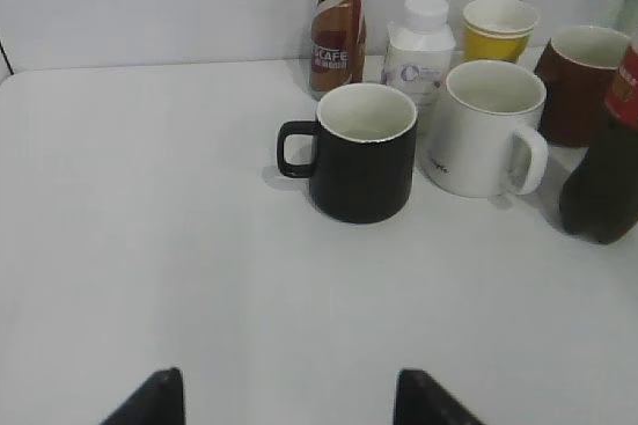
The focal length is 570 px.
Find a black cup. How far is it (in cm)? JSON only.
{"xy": [365, 151], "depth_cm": 43.9}
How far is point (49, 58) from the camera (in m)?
0.661
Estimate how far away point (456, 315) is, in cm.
41.8
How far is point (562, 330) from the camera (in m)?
0.407
